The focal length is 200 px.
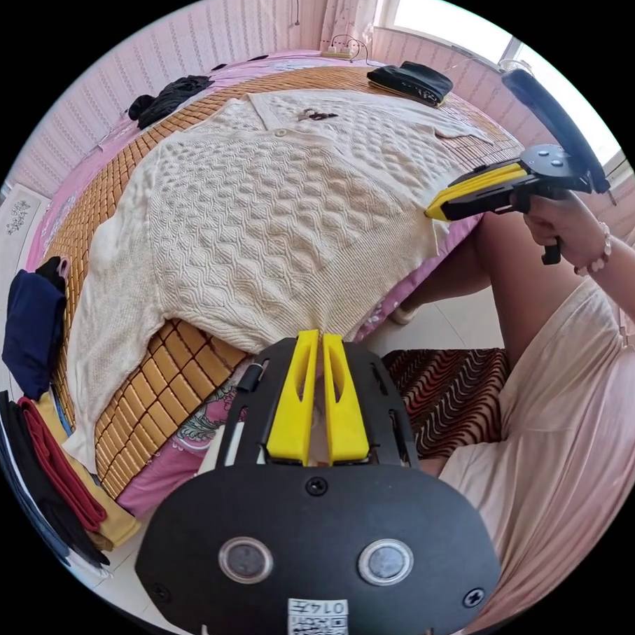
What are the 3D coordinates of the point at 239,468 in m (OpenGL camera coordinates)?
(-0.024, -0.045, -0.046)

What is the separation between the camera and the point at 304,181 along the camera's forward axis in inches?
7.53

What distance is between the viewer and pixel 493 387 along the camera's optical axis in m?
0.172

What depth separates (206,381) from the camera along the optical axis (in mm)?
156

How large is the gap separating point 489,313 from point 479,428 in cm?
81.3

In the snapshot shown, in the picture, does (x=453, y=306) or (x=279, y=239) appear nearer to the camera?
(x=279, y=239)

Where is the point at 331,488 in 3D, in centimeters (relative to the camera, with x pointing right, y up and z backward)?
(0.3, -4.7, -4.2)

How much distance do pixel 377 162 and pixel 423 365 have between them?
1.171 feet

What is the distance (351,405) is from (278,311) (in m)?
0.111

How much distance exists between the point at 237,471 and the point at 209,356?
0.449 feet

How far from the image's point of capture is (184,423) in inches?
5.93

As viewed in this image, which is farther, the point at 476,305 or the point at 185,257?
the point at 476,305

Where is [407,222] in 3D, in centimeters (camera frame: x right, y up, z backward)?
(9.6, 10.4, -18.6)

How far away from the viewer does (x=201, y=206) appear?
0.617 feet

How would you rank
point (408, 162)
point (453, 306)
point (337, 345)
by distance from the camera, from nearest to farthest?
point (337, 345) < point (408, 162) < point (453, 306)

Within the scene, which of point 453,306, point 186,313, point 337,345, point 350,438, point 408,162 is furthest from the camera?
point 453,306

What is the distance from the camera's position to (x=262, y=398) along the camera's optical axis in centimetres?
7.5

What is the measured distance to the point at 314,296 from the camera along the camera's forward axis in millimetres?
172

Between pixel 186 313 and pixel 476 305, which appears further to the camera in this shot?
pixel 476 305

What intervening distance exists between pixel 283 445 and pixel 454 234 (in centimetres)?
31.3

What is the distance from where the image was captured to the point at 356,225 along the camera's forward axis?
18.1 cm

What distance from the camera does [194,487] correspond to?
0.125 feet

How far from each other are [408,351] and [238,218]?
454 millimetres
